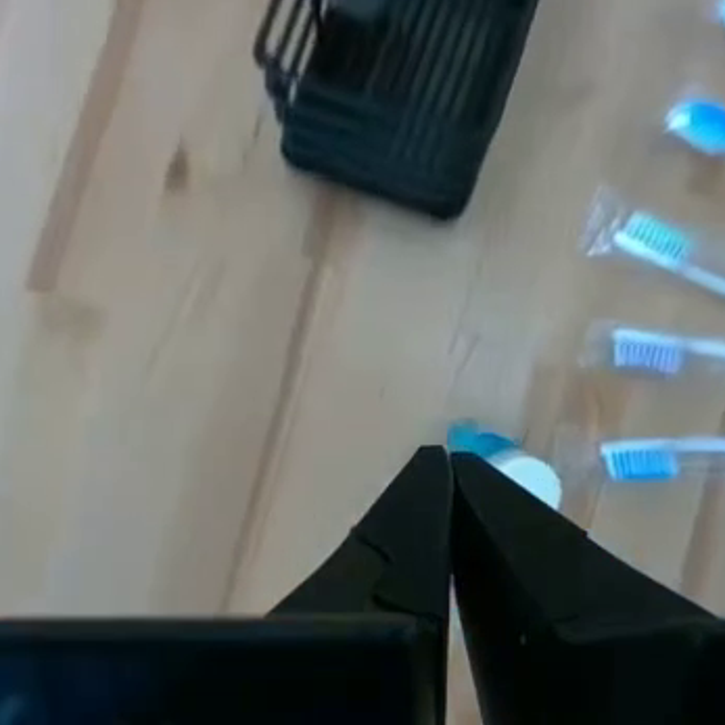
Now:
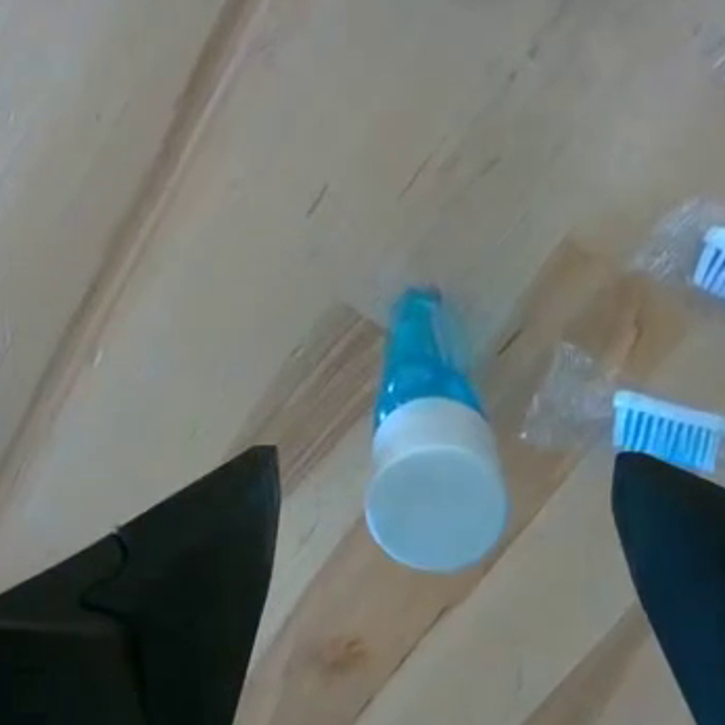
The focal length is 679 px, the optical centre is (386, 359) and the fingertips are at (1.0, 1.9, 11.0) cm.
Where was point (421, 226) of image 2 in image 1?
[447, 384]
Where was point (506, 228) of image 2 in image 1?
[498, 370]
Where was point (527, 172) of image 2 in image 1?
[498, 336]
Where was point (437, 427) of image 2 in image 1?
[518, 454]
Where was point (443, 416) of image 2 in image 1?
[517, 452]
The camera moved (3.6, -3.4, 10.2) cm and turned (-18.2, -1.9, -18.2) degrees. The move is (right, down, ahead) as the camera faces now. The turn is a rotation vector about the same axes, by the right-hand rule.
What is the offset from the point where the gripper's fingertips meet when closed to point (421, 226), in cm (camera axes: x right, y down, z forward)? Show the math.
Same point in image 1: (447, 384)
Lens distortion: small
Without the rotation = (447, 384) rotated by (18.2, 1.9, 18.2) degrees = (496, 189)
Disparity in x = 496 − 421 = 75 px
Pixels from centre = 496 − 386 = 110 px
Depth = (focal length × move right − pixels from centre × move ahead) ÷ disparity = (679 × 3.6 − 110 × 10.2) ÷ 75 = (2444.4 − 1122) ÷ 75 = 1322.4 ÷ 75 = 17.6 cm
Right of the camera = (x − centre x) × depth ÷ focal length = (421 − 386) × 17.6 ÷ 679 = 0.9 cm
Down from the camera = (y − centre y) × depth ÷ focal length = (226 − 359) × 17.6 ÷ 679 = -3.4 cm
From the fingertips = (right, down, depth) − fingertips = (0.9, -3.4, 17.6) − (1.0, 1.9, 11.0) = (-0.1, -5.3, 6.6) cm
Is that point where the fingertips would close? no
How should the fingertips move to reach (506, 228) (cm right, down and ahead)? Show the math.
Same point in image 1: (498, 370)
Lens distortion: small
Without the rotation = (498, 370) rotated by (18.2, 1.9, 18.2) degrees = (551, 192)
Disparity in x = 551 − 506 = 45 px
Pixels from centre = 551 − 386 = 165 px
Depth = (focal length × move right − pixels from centre × move ahead) ÷ disparity = (679 × 3.6 − 165 × 10.2) ÷ 45 = (2444.4 − 1683) ÷ 45 = 761.4 ÷ 45 = 16.9 cm
Right of the camera = (x − centre x) × depth ÷ focal length = (506 − 386) × 16.9 ÷ 679 = 3.0 cm
Down from the camera = (y − centre y) × depth ÷ focal length = (228 − 359) × 16.9 ÷ 679 = -3.3 cm
From the fingertips = (right, down, depth) − fingertips = (3.0, -3.3, 16.9) − (1.0, 1.9, 11.0) = (2.0, -5.2, 5.9) cm
Is that point where the fingertips would close? no
